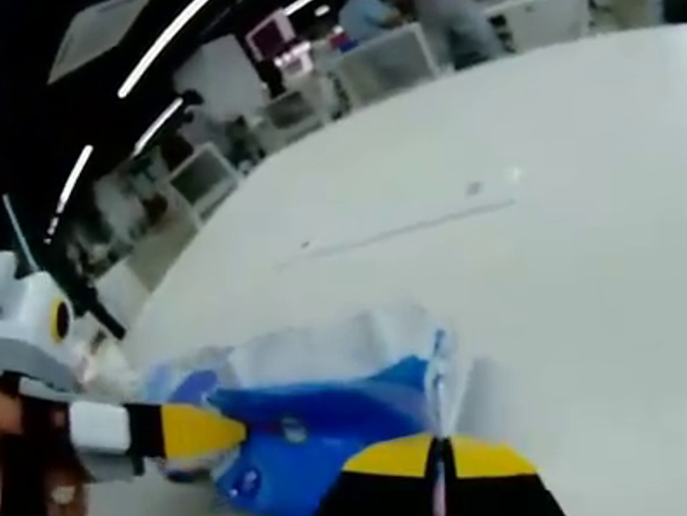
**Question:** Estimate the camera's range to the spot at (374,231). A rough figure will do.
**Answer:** 0.36 m

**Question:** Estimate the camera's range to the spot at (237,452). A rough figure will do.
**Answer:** 0.17 m

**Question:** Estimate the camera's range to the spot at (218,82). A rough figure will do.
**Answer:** 4.70 m

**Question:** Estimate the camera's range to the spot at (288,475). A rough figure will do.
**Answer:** 0.15 m

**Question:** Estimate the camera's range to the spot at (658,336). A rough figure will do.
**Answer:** 0.12 m

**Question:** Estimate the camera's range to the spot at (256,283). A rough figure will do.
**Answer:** 0.43 m

